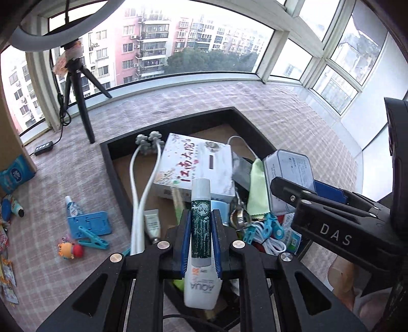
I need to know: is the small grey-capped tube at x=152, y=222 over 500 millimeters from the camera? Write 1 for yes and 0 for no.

0

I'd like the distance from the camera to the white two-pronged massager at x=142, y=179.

265 millimeters.

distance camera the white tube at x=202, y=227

109 millimeters.

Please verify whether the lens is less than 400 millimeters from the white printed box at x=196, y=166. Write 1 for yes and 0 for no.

1

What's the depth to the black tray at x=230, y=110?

367 millimeters.

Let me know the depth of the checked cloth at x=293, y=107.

606 millimeters.

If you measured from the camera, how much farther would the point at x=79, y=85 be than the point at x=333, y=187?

66 millimeters.

